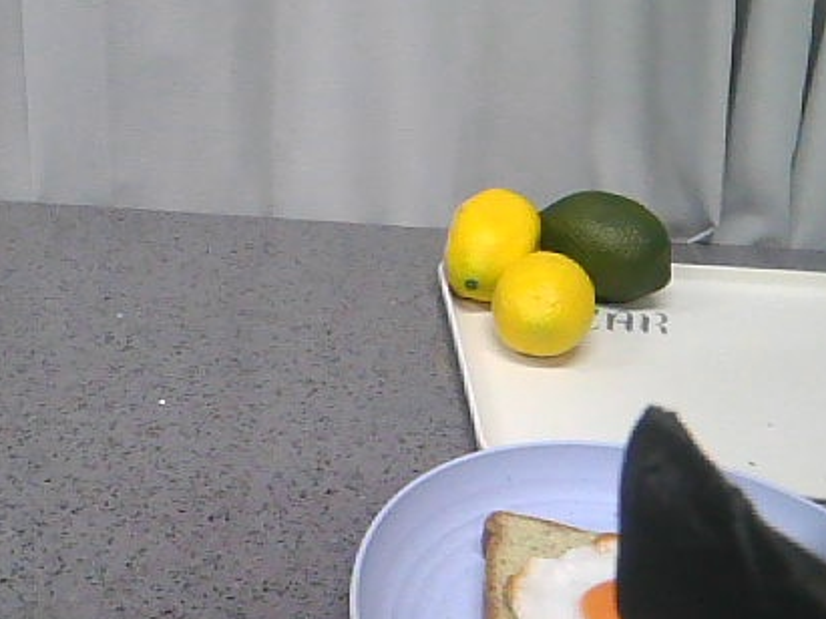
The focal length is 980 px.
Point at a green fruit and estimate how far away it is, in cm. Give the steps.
Position in the image: (603, 230)
Edges: (541, 247), (670, 247)
Size in pixels = 670 - 541 = 129 px
Actual size ≈ 7.8 cm
Depth = focal length * actual size / size in pixels = 980 * 7.8 / 129 = 59.3 cm
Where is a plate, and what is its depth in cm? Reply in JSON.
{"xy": [419, 561], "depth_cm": 39.4}
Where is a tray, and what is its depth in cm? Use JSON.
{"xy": [768, 360], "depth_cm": 59.8}
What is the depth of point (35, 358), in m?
0.551
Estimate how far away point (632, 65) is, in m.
0.716
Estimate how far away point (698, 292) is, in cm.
68.3
